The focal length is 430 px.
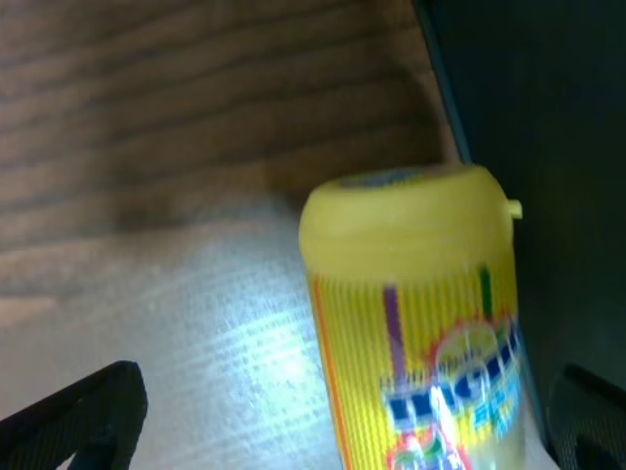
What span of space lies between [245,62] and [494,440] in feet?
0.422

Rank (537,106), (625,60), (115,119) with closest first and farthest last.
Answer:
(625,60), (537,106), (115,119)

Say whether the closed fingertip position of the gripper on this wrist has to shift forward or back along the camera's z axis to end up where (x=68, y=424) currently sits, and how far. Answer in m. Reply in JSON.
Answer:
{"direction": "back", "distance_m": 0.021}

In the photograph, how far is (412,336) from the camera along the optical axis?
3.69 inches

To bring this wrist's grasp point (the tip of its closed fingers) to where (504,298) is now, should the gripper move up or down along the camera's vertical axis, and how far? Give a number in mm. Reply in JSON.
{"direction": "up", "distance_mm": 19}

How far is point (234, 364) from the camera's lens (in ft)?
0.510

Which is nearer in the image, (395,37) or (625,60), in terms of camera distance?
(625,60)

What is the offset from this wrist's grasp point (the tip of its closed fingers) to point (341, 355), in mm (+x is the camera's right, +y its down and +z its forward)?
(1, -4, 10)

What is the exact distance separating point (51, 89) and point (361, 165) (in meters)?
0.099

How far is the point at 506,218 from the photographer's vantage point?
9.9 cm

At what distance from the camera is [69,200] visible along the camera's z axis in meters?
0.141

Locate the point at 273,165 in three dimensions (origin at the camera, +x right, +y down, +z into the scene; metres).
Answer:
(-0.013, -0.023, 0.141)

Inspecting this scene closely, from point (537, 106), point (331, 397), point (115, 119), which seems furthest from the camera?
point (115, 119)

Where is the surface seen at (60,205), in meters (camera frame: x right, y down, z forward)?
(-0.081, -0.009, 0.142)

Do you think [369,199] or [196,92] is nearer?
[369,199]

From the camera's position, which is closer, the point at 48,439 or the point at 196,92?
the point at 48,439

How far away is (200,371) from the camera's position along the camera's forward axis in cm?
15.6

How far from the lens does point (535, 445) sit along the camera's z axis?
16.9 cm

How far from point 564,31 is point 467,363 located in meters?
0.072

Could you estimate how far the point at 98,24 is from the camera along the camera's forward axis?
0.429ft

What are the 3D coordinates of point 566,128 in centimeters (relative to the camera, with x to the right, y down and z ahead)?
(5.4, -2.3, 8.6)

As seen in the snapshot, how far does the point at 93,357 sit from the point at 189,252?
51 mm

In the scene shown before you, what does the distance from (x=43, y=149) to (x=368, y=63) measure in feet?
0.347

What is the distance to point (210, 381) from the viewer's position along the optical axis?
0.157 m

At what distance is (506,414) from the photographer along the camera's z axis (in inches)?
4.05

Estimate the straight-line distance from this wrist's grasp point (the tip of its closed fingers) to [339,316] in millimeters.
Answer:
16

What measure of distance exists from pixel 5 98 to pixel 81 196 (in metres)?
0.035
